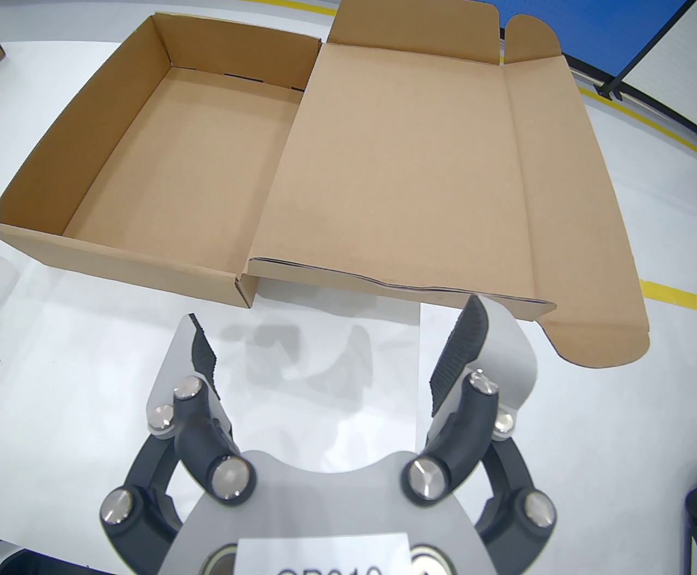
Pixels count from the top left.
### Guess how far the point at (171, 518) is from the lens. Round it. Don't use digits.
Seven centimetres

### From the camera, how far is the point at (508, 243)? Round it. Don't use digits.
Nineteen centimetres

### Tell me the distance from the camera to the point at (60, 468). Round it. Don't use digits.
Eighteen centimetres

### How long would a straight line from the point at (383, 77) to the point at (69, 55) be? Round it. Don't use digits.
Forty-two centimetres

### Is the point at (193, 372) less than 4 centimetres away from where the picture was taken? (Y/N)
N

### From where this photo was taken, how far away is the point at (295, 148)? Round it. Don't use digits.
Twenty-two centimetres

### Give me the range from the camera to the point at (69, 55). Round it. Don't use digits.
Thirty-two centimetres

